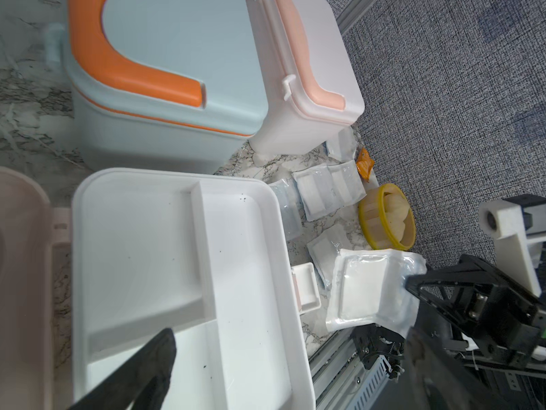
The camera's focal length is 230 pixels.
Of pixel 406,391 and pixel 428,70, which lies nearer to the camera?
(1) pixel 428,70
(2) pixel 406,391
(2) pixel 406,391
Which of these is closer to the viewer: pixel 402,338 or pixel 293,45?
(1) pixel 293,45
(2) pixel 402,338
(1) pixel 293,45
What's the distance between pixel 293,45 and pixel 451,87?
(1) 519 mm
(2) 311 mm
(1) 519 mm
What's the camera's distance to pixel 451,87?
(1) 2688 mm
(2) 569 mm
(3) 1602 mm
(4) 955 mm
(2) 569 mm
Tell me the distance from the viewpoint to pixel 407,393.
(1) 468 mm
(2) 250 mm
(1) 468 mm
What's the depth of pixel 99,149 in this frame?
(1) 351 mm
(2) 132 mm
(3) 215 mm
(3) 215 mm
